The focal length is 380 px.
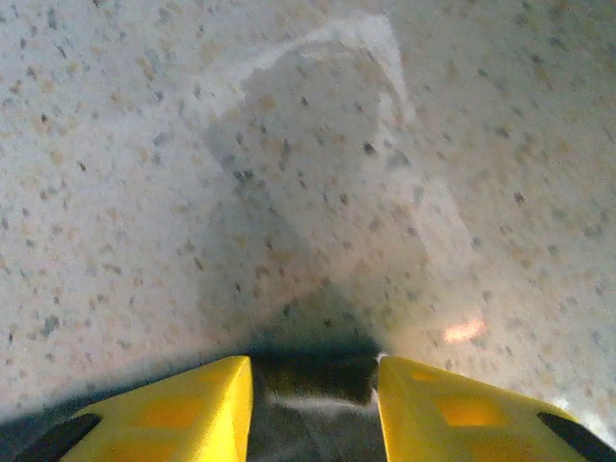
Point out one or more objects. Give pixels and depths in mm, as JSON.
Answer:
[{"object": "shirt", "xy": [308, 423], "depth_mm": 112}]

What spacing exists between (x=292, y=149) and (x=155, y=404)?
0.195ft

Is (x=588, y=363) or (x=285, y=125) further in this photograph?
(x=588, y=363)

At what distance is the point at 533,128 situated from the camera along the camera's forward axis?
3.39 inches

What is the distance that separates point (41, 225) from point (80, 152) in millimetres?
22

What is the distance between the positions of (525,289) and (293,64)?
0.081 meters

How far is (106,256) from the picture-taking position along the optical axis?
0.313 ft

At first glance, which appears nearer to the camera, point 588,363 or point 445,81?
point 445,81

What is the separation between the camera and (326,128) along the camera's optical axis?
0.282 ft

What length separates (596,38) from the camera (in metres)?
0.080

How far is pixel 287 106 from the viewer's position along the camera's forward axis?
8.4 cm

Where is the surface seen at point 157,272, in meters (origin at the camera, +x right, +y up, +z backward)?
(-0.039, -0.010, -0.097)

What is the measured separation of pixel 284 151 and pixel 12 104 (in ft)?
0.203

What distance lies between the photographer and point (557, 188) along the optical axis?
9.0 cm

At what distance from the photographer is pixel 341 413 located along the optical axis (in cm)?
11.0

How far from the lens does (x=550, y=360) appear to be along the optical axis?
0.346 ft

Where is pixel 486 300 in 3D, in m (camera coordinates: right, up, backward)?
(0.047, -0.018, -0.100)
